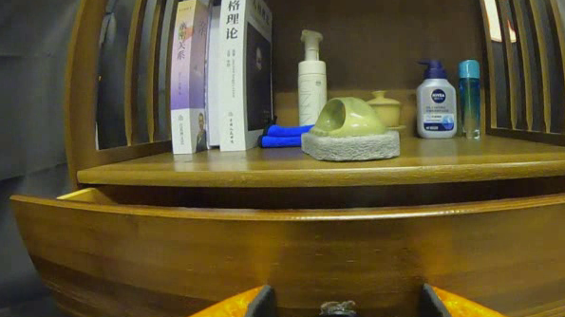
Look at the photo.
How far does the camera sit from the drawer at pixel (346, 261), in cm? Round it. Number only.

14

Depth to pixel (87, 174), please. I need it in cm. Round it. Number only.

27

Could you work out the distance between pixel (113, 183) and the drawer at pixel (346, 261), in cm? Round it. Number only.

23

Determine whether pixel (456, 149) is positioned farther from the camera than pixel (162, 275). (Y/N)

Y

